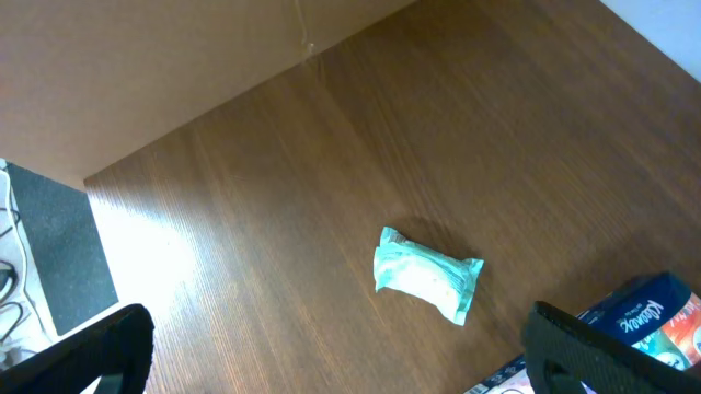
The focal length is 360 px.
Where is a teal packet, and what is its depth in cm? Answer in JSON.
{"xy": [417, 271], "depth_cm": 39.0}
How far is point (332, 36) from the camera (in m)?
0.542
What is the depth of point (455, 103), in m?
0.500
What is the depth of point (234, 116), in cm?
53.2
